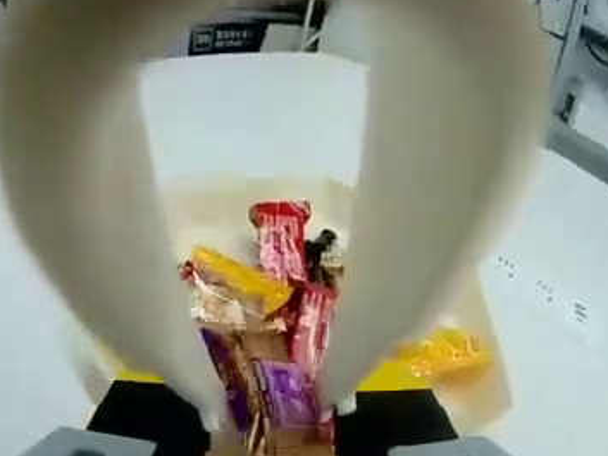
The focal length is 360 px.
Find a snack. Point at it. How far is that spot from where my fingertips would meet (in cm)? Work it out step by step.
Where the fingertips would meet: pixel (295, 333), depth ~ 12.8 cm
Snack: pixel (278, 222), depth ~ 20.2 cm
Ahead = object depth - fingertip depth = 20.2 - 12.8 = 7.4 cm
Right of the fingertips ~ -0.4 cm
Down from the fingertips ~ -3.4 cm
Distance = sqrt(ahead**2 + right**2 + down**2) = sqrt(7.4**2 + (-0.4)**2 + (-3.4)**2) = 8.2 cm
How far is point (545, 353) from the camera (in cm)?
17.9
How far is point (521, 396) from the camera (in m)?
0.151
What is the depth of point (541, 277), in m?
0.252
